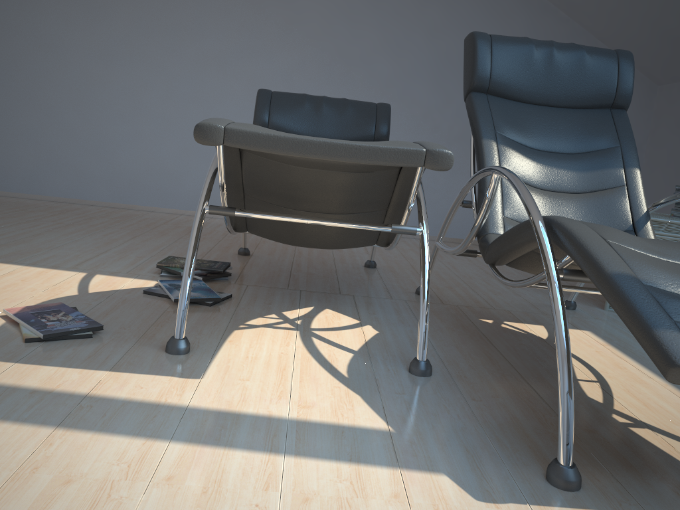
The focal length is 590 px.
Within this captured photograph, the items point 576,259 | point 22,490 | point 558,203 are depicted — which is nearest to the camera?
point 22,490

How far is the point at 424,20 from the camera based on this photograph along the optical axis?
4796 millimetres

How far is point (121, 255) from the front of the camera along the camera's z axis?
3101mm

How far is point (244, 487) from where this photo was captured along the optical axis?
1141 millimetres

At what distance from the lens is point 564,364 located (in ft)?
4.36

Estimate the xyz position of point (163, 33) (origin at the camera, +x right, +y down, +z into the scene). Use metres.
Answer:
(-1.42, -1.78, 4.73)

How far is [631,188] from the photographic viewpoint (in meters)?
2.35

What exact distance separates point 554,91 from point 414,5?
2579 mm

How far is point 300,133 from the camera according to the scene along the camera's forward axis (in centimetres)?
309

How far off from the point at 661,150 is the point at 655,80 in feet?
1.98

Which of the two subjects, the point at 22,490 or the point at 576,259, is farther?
the point at 576,259

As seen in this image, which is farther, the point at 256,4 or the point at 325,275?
the point at 256,4

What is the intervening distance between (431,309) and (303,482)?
1.61 metres

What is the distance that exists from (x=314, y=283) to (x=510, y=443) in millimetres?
1628

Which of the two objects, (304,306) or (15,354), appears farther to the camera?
(304,306)

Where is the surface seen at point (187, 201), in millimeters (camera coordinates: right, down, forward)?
(-1286, -451, 4969)

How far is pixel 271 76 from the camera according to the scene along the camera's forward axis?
15.8 ft

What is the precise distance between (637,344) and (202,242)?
2524 mm

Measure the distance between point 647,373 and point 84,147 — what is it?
14.5 feet

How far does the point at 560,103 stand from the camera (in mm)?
2587

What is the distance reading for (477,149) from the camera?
2404 millimetres

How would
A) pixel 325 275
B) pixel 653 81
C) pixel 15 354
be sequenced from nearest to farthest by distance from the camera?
pixel 15 354, pixel 325 275, pixel 653 81

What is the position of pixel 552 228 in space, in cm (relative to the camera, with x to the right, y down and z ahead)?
(56, -7, 155)
